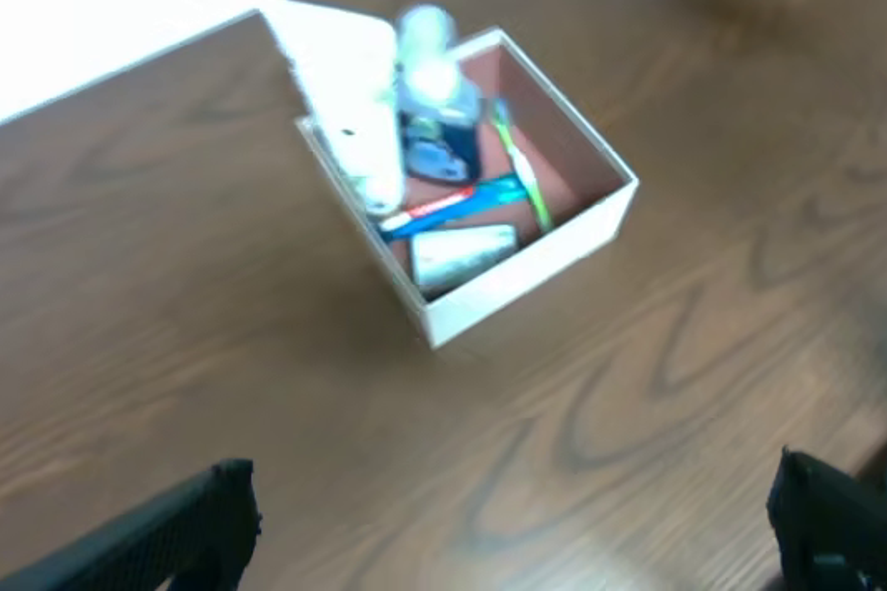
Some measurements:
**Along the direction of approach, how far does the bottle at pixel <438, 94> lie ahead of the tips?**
0.352 meters

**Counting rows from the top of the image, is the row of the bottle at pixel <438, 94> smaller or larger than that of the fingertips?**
smaller

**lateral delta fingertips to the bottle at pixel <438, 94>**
left by 0.048 meters

